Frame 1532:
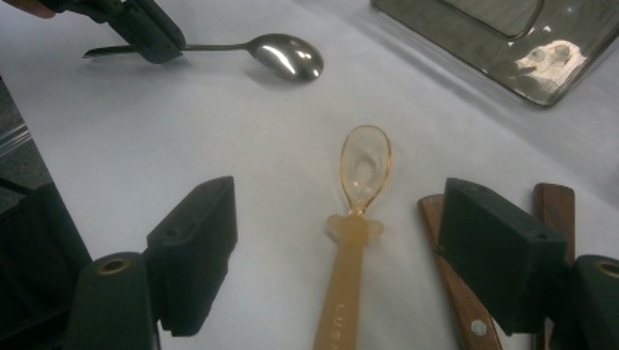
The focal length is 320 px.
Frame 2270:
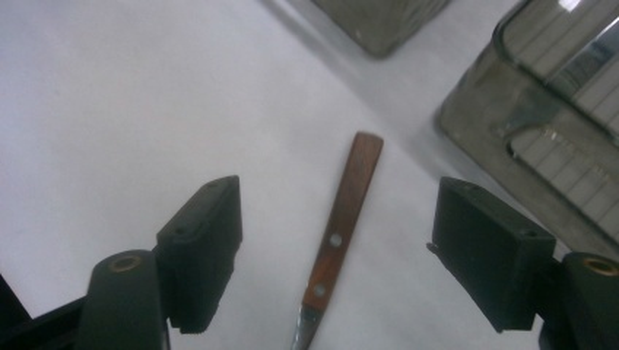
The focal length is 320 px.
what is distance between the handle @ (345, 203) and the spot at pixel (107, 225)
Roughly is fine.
approximately 0.14 metres
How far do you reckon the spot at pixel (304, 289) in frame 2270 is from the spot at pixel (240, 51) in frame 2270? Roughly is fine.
approximately 0.15 metres
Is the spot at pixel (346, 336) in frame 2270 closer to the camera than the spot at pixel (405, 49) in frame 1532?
yes
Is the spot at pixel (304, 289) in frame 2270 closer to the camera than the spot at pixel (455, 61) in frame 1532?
yes
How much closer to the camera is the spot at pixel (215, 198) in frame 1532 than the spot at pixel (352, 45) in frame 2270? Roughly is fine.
0.11 metres
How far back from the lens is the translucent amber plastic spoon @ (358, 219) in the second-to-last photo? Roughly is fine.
approximately 0.16 metres
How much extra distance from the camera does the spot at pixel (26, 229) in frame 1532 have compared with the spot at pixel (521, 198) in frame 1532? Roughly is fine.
approximately 0.08 metres
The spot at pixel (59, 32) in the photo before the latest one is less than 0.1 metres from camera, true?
no
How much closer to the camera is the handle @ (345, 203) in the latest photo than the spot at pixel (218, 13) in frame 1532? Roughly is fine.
0.08 metres
